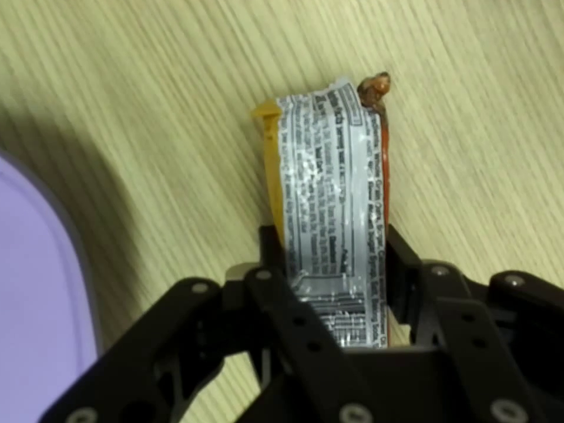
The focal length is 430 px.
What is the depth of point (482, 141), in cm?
17.0
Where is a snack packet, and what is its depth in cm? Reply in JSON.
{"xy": [327, 124], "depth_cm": 13.6}
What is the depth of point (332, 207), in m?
0.14
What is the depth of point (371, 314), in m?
0.15
